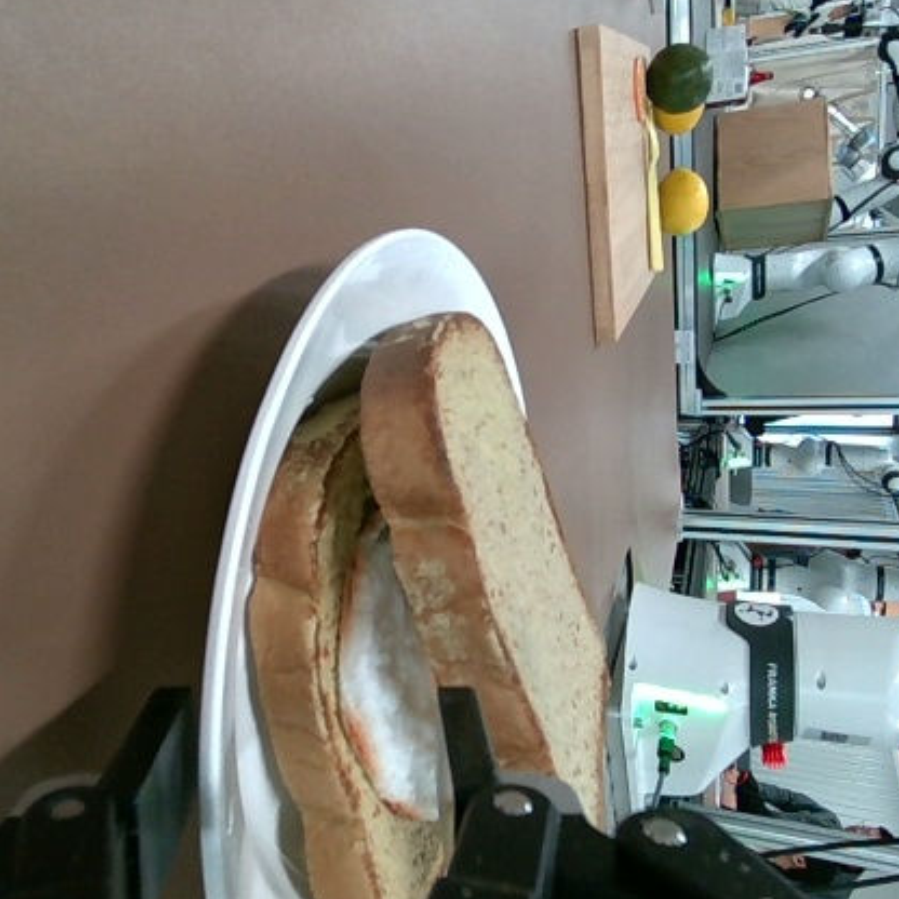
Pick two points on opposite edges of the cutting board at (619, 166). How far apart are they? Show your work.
True size ≈ 24.2 cm
Endpoints: (611, 31), (630, 320)
Size in pixels = sqrt((630 - 611)^2 + (320 - 31)^2) = 290 px
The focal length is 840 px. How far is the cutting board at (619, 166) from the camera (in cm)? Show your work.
Distance = focal length * true size / size in pixels = 840 * 24.2 / 290 = 70.1 cm
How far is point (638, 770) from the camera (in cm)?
73.5
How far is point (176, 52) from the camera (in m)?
0.185
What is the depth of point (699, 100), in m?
0.825
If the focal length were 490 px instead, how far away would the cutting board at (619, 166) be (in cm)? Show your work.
Distance = focal length * true size / size in pixels = 490 * 24.2 / 290 = 40.9 cm
